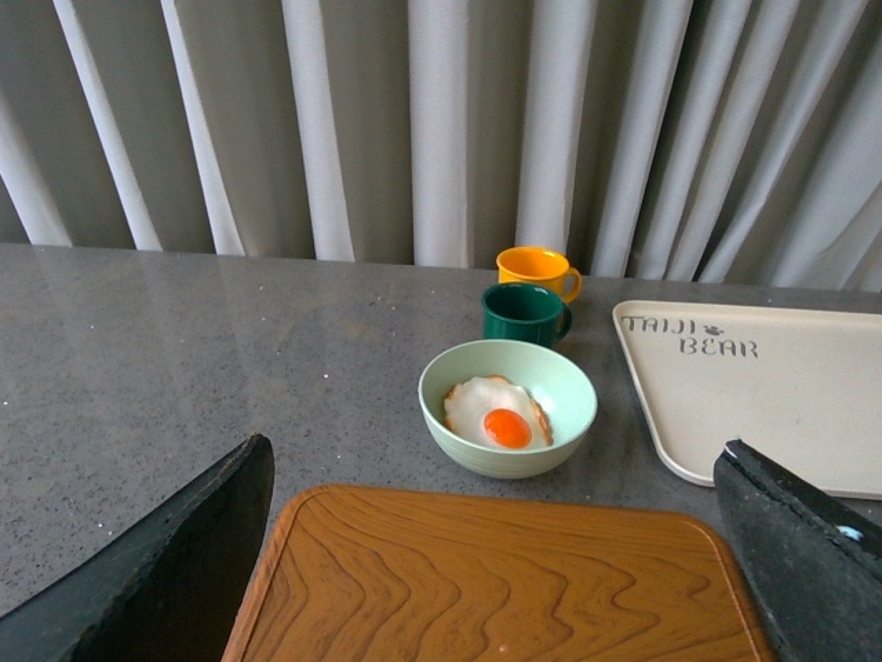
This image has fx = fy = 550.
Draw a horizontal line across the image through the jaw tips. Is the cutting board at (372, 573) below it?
yes
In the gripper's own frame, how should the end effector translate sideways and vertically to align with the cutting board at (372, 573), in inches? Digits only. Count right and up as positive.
-1.9, -8.2
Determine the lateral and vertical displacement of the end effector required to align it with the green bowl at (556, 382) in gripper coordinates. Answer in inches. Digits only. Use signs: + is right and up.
3.3, -7.1
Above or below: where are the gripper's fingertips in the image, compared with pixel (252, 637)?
above
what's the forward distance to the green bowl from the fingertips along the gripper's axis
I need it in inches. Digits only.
11.2
